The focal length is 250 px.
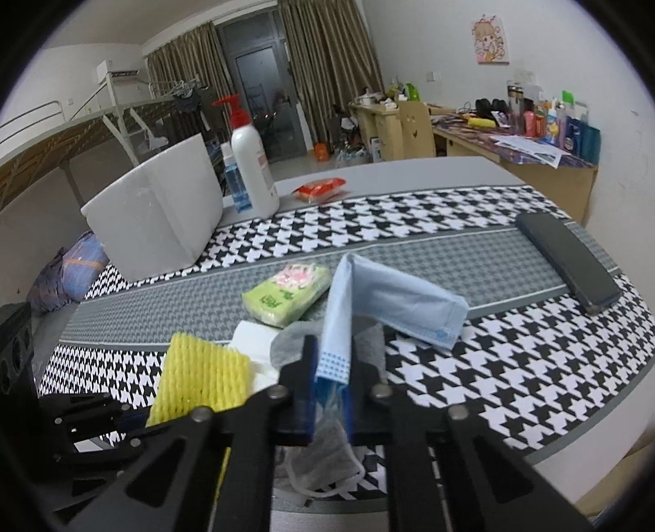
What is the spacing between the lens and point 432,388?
0.473 feet

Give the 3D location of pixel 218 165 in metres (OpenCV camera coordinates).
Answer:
(-1.592, -1.639, 3.143)

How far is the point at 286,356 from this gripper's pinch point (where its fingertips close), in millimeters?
49

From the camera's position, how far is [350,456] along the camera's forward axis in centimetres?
11.1

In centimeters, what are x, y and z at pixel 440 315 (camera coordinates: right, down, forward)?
(7.2, 2.4, 14.9)

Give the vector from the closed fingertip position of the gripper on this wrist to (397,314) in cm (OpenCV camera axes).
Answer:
(4.4, -1.3, 2.9)

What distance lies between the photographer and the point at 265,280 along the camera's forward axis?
0.26m

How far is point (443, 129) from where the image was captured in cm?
73.2

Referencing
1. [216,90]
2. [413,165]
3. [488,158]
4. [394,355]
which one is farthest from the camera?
[216,90]

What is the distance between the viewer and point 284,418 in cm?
7.1

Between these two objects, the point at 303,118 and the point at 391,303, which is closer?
the point at 391,303

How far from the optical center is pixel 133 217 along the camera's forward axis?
25.4 cm

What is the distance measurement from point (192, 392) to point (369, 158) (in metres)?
2.60

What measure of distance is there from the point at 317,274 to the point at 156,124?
14.257 ft

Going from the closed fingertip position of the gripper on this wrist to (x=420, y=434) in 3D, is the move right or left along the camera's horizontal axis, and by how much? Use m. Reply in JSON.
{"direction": "right", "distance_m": 0.025}

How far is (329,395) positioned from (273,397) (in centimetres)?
3.1

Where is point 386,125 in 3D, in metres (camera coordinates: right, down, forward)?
(0.414, -1.087, 1.509)

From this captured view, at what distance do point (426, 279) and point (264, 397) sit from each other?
0.607ft

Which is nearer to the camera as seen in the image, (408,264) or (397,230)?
(408,264)

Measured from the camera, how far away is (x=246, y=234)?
0.35m

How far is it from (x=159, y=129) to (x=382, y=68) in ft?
11.29

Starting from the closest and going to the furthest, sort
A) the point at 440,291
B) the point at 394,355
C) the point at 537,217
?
1. the point at 440,291
2. the point at 394,355
3. the point at 537,217

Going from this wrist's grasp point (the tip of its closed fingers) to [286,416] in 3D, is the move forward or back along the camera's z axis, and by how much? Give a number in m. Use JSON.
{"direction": "back", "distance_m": 0.057}

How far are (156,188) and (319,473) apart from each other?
0.33 meters

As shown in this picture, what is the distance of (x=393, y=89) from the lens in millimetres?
2103

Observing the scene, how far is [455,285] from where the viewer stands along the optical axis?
204 mm

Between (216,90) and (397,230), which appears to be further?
(216,90)
